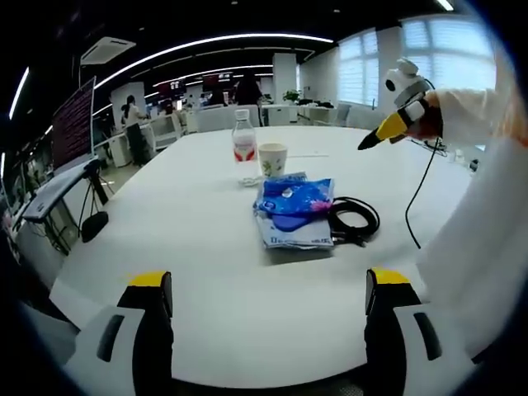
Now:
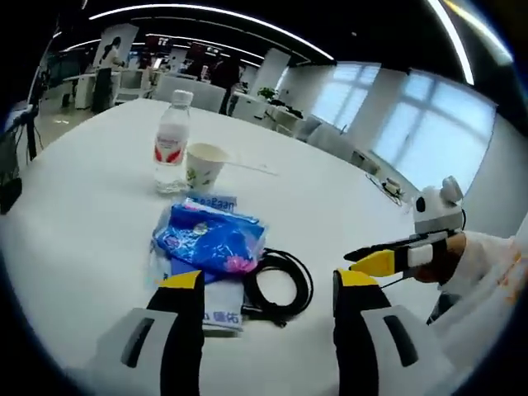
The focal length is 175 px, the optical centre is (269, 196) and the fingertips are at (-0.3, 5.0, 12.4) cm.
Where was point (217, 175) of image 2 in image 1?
[285, 162]
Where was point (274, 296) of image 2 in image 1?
[352, 223]
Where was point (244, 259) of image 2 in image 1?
[323, 201]
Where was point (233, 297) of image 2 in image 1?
[323, 228]
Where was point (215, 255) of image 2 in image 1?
[303, 204]
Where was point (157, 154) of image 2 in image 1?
[238, 156]
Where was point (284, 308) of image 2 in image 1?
[361, 230]
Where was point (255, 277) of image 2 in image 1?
[335, 214]
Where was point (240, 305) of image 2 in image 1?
[329, 231]
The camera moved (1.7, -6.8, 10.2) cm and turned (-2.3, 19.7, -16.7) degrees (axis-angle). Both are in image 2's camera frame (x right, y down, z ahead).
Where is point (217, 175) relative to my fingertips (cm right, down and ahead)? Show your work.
Same point in image 1: (285, 162)
Lens distortion: small
With the camera's turn undone = (285, 162) rotated by (2.3, -19.7, 16.7) degrees = (235, 151)
Parallax in y = 151 − 175 = -24 px
Pixels from centre = 151 − 196 = -45 px
Depth = (focal length × move down − pixels from centre × move ahead) ÷ parallax = (175 × (-6.8) − (-45) × 10.2) ÷ (-24) = (-1190 − (-459)) ÷ (-24) = -731 ÷ (-24) = 30.5 cm
Right of the camera ≈ -9.3 cm
Down from the camera ≈ -3.8 cm
Offset = (right, down, depth) − fingertips = (-9.3, -3.8, 30.5) − (-0.3, 5.0, 12.4) = (-9.0, -8.8, 18.1) cm
Between the fingers? no
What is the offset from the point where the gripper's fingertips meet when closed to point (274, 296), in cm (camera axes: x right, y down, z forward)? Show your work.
Same point in image 1: (352, 223)
Lens distortion: too large to triangulate
Depth ≈ 21.0 cm
Right of the camera ≈ 0.8 cm
Down from the camera ≈ 13.6 cm
Offset = (right, down, depth) − fingertips = (0.8, 13.6, 21.0) − (-0.3, 5.0, 12.4) = (1.1, 8.6, 8.6) cm
Between the fingers? no
